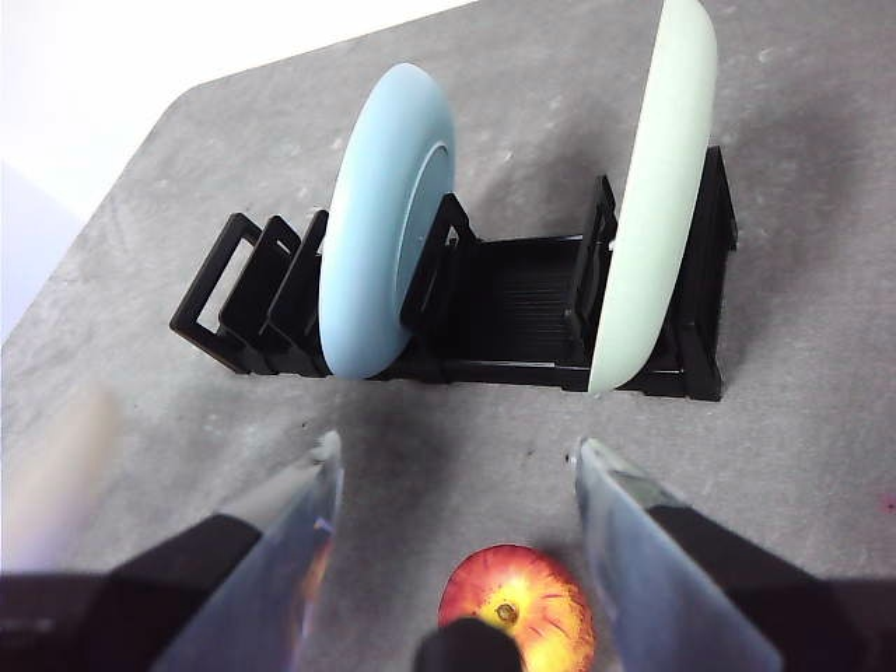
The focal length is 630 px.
The along-axis distance from the fingertips to the apple at 517,606 works out to 0.106 m.
The horizontal offset in the image from the tool tip to the apple at 517,606 is 0.027 m to the right.
